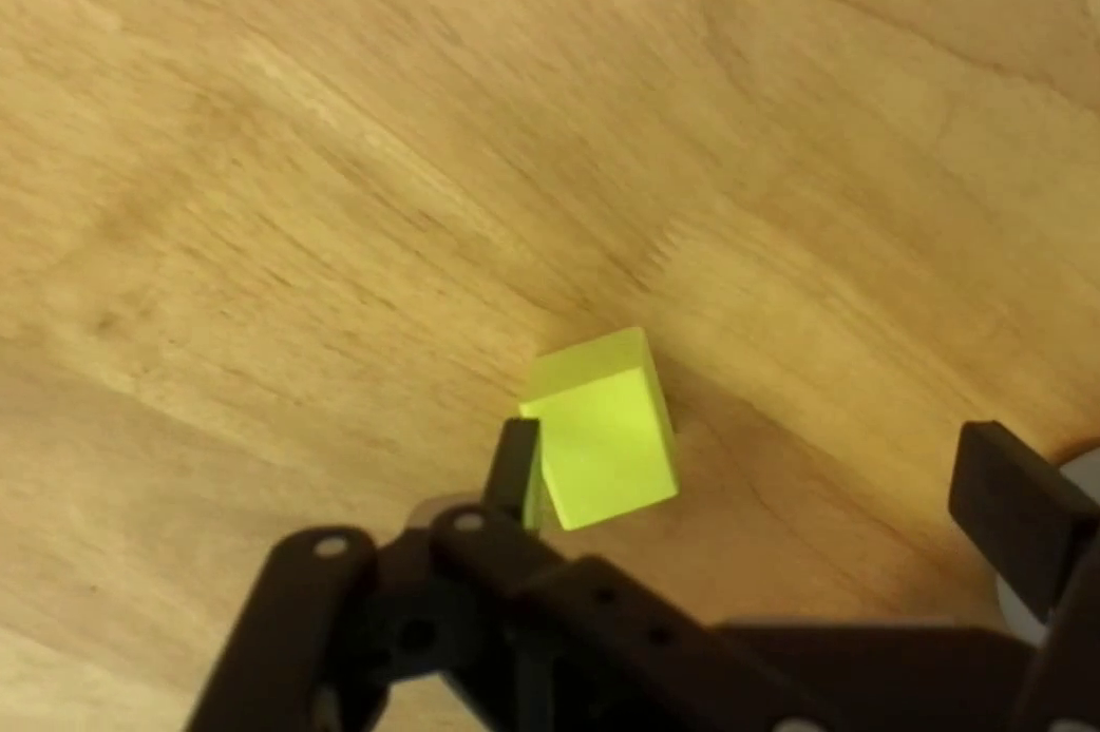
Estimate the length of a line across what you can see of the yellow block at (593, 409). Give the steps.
True span ~ 4.1 cm
Edge pixels: (573, 346), (627, 513)
Span in pixels = sqrt((627 - 573)**2 + (513 - 346)**2) = 176 px
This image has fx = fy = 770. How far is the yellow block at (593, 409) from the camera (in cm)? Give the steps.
Depth = focal length * true span / span in pixels = 770 * 4.1 / 176 = 17.9 cm
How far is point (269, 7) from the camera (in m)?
0.159
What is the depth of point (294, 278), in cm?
17.8
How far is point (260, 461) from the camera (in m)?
0.192
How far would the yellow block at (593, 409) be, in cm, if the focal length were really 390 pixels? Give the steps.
Depth = focal length * true span / span in pixels = 390 * 4.1 / 176 = 9.1 cm
